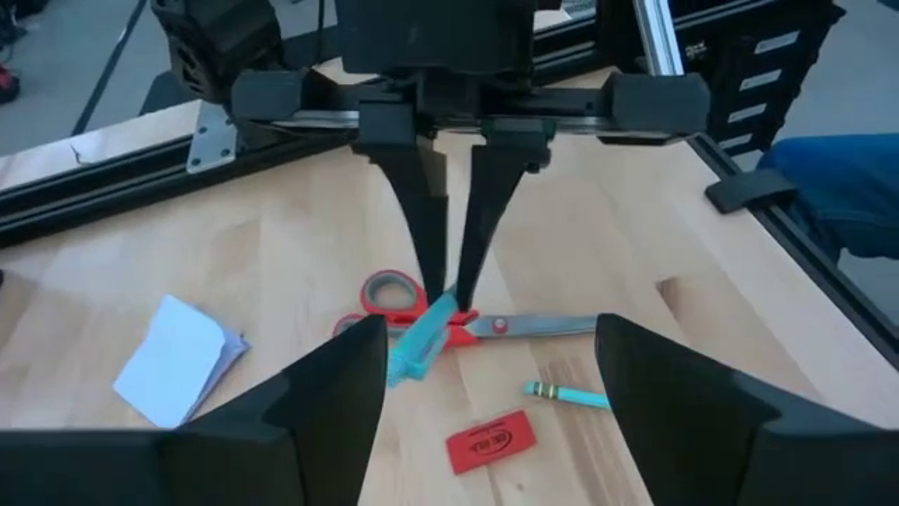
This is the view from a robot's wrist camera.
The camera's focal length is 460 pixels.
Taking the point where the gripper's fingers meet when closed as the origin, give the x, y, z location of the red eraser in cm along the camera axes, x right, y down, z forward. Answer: (1.7, 8.3, 14.8)
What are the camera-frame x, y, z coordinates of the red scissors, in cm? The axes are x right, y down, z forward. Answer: (1.3, 4.7, 30.1)
